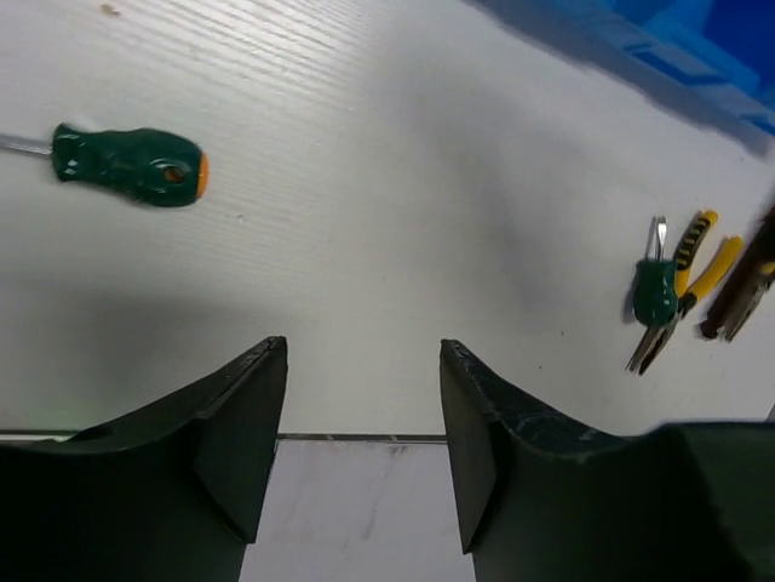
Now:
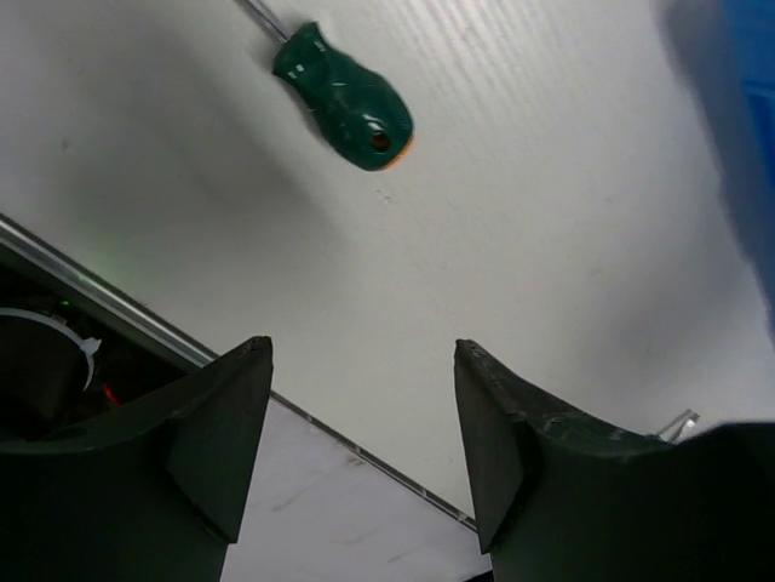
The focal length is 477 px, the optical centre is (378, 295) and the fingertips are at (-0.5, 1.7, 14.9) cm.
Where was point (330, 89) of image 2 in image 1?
[107, 163]
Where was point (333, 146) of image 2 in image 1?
[152, 203]
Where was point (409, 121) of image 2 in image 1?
[189, 144]
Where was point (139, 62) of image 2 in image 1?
out of view
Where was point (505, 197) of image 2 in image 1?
[334, 152]
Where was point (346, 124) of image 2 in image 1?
[142, 180]
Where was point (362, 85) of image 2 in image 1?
[131, 143]
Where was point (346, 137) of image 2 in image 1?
[152, 190]
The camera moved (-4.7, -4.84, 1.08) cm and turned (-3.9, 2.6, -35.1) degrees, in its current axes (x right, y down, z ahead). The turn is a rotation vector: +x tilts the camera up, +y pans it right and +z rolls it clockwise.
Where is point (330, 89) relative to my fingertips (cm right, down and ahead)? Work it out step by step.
Same point in image 1: (107, 163)
Lens distortion: small
Without the rotation = (107, 163) rotated by (3.9, -2.6, 35.1) degrees = (213, -22)
Parallax in x = 213 - 330 = -117 px
Pixels from centre = 213 - 378 = -165 px
Depth = (focal length * move right - pixels from centre * move ahead) / parallax = (477 * (-4.7) - (-165) * 1.08) / (-117) = (-2241.9 - (-178.2)) / (-117) = -2063.7 / (-117) = 17.6 cm
Right of the camera = (x - centre x) * depth / focal length = (330 - 378) * 17.6 / 477 = -1.8 cm
Down from the camera = (y - centre y) * depth / focal length = (89 - 295) * 17.6 / 477 = -7.6 cm
From the fingertips = (right, down, depth) - fingertips = (-1.8, -7.6, 17.6) - (-0.5, 1.7, 14.9) = (-1.3, -9.3, 2.7) cm
Would closing now pinch that exact spot? no
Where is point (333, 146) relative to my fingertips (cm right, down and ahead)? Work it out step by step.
Same point in image 1: (152, 203)
Lens distortion: small
Without the rotation = (152, 203) rotated by (3.9, -2.6, 35.1) degrees = (229, 43)
Parallax in x = 229 - 333 = -104 px
Pixels from centre = 229 - 378 = -149 px
Depth = (focal length * move right - pixels from centre * move ahead) / parallax = (477 * (-4.7) - (-149) * 1.08) / (-104) = (-2241.9 - (-160.92)) / (-104) = -2080.98 / (-104) = 20.0 cm
Right of the camera = (x - centre x) * depth / focal length = (333 - 378) * 20.0 / 477 = -1.9 cm
Down from the camera = (y - centre y) * depth / focal length = (146 - 295) * 20.0 / 477 = -6.2 cm
From the fingertips = (right, down, depth) - fingertips = (-1.9, -6.2, 20.0) - (-0.5, 1.7, 14.9) = (-1.4, -7.9, 5.1) cm
Would closing now pinch that exact spot? no
